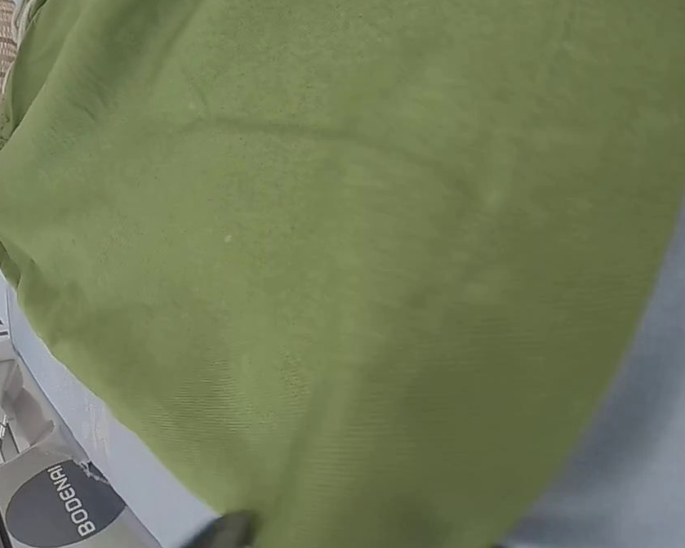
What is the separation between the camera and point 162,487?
164mm

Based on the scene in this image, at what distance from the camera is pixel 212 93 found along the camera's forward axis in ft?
0.469

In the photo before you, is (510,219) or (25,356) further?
(25,356)

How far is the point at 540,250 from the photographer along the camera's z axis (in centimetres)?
8.4

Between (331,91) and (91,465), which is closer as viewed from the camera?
(331,91)

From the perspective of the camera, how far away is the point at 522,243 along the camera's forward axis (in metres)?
0.086

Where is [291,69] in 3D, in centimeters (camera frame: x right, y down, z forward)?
(-1.5, -6.2, 12.0)

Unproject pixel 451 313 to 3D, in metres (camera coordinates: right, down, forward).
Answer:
(0.025, 0.009, 0.094)

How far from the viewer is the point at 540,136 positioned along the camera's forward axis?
0.082 meters

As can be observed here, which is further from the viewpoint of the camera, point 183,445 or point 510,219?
point 183,445

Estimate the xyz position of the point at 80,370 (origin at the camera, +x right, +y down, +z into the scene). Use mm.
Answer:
(-149, 54, 212)

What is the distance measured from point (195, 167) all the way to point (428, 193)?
9.5cm

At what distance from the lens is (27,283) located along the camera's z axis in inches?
11.65

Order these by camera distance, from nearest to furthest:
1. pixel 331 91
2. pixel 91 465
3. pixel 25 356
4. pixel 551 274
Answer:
1. pixel 551 274
2. pixel 331 91
3. pixel 91 465
4. pixel 25 356

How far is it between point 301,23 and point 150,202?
3.99 inches

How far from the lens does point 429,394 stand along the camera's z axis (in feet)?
0.313

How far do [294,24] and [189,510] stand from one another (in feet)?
0.591

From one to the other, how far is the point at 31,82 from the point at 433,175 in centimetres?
31.9

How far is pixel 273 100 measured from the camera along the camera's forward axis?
0.126m

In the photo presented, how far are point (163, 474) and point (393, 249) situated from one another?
0.469 feet

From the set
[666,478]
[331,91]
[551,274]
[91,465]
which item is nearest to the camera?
[666,478]

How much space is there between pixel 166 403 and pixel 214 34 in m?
0.143

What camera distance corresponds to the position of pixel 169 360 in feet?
0.541
